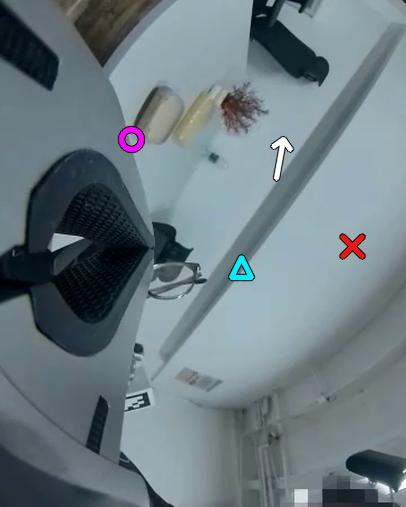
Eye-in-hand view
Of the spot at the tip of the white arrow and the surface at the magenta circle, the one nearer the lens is the surface at the magenta circle.
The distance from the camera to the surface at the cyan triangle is 127.7 cm.
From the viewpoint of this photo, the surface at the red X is 99.9 cm away.
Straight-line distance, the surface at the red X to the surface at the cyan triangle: 92.3 cm.
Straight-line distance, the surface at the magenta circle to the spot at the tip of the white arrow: 106.2 cm.
